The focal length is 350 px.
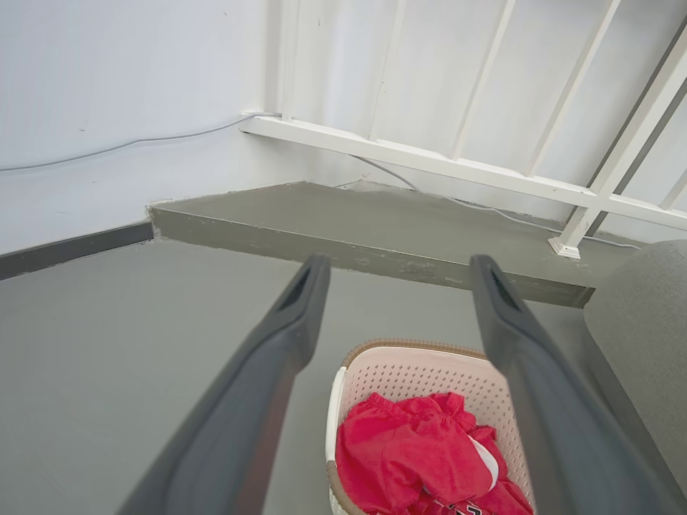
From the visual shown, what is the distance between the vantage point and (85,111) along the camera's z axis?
1.929ft

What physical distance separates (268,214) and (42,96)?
1.358ft

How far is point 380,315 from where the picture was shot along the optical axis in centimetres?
71.7

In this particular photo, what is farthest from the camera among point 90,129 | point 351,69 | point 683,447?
point 351,69

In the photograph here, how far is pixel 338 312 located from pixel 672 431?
0.56 m

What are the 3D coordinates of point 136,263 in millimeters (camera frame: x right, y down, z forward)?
(-412, 11, 737)

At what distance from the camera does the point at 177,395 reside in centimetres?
54.0

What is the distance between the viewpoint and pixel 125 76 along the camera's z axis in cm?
58.9

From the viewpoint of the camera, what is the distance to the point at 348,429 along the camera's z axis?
466mm

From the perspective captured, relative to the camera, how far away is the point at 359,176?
1075 millimetres

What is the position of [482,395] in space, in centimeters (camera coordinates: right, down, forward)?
(21.6, 21.5, 52.4)

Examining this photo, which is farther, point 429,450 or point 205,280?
point 205,280

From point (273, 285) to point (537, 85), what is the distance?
863mm

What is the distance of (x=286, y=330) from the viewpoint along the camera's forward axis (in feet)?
0.26

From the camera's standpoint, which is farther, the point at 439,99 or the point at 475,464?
the point at 439,99

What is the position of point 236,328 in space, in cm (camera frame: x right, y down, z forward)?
(-18.8, 12.6, 64.6)

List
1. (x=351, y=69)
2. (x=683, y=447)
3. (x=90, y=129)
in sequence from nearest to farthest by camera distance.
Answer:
1. (x=683, y=447)
2. (x=90, y=129)
3. (x=351, y=69)

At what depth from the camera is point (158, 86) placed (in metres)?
0.63

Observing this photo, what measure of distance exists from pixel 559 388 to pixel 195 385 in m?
0.59

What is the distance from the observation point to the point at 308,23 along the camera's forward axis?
2.325 ft

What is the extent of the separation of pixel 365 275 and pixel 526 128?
25.60 inches

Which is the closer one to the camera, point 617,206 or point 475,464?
point 475,464

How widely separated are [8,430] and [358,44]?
93.5 cm
